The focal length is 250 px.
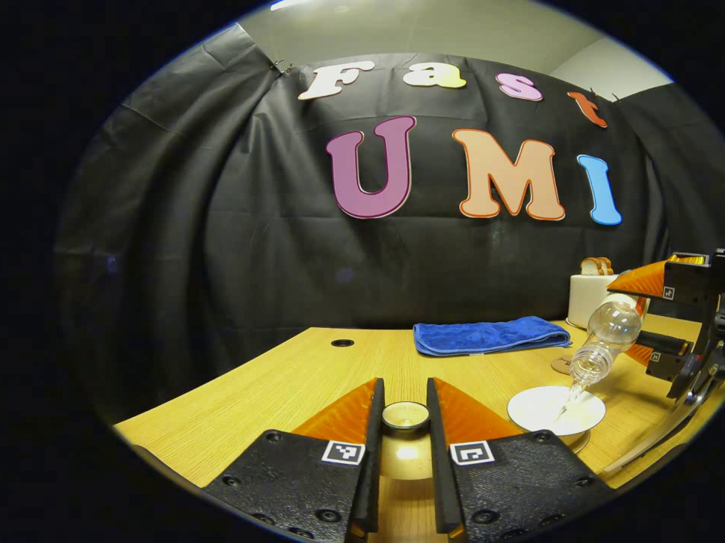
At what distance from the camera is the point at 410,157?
572 mm

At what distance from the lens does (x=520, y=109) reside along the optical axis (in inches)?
19.64

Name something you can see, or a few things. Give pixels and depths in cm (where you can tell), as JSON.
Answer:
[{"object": "white toaster", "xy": [590, 298], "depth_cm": 38.3}, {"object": "teacup lid", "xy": [405, 416]}, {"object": "clear water bottle", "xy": [603, 339]}, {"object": "wooden table", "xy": [287, 392], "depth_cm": 28.6}, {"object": "folded blue towel", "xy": [491, 335], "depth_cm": 42.7}]

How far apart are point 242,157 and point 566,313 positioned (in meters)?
1.11

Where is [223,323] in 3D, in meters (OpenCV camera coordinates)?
(-0.384, 0.151, 0.565)

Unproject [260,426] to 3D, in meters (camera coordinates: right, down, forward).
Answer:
(-0.120, 0.184, 0.192)

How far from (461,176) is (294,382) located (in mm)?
635

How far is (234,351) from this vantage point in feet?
1.90

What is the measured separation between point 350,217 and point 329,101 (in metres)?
0.51

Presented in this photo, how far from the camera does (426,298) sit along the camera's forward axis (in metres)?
0.61

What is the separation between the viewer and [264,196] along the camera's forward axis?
639 millimetres

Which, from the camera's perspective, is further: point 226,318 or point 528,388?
point 226,318

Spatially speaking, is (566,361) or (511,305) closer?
(566,361)

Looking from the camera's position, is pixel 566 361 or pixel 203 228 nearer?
pixel 566 361

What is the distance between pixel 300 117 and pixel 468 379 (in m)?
0.94

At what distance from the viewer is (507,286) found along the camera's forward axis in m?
0.56

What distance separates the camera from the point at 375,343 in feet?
1.76

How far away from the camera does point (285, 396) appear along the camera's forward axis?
27.4 centimetres
